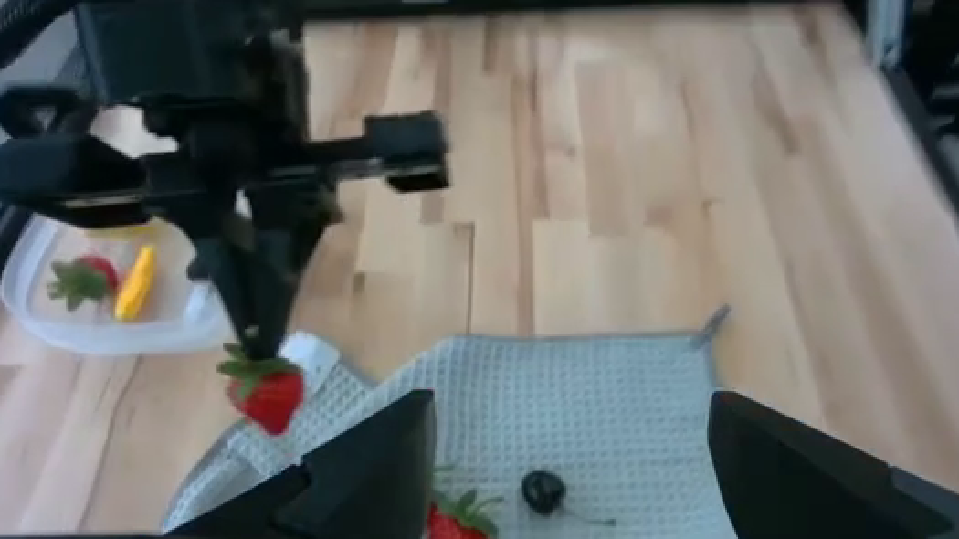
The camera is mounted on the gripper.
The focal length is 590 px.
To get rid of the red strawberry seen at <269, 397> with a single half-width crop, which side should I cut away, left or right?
Left.
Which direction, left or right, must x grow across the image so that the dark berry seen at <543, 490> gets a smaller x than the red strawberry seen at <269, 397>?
Left.
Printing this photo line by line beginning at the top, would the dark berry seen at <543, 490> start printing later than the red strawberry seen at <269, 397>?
Yes.
